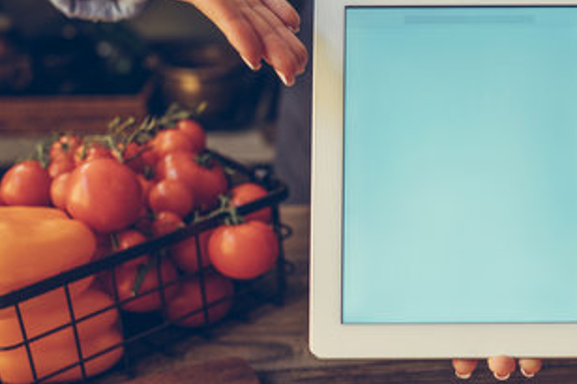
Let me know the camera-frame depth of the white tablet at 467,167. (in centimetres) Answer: 74.9 centimetres
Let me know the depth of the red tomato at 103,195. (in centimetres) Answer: 79.5 centimetres
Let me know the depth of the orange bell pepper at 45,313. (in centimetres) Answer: 77.4 centimetres
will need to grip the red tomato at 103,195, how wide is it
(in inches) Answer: 2.1 inches
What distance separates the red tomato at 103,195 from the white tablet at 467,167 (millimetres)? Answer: 243 millimetres
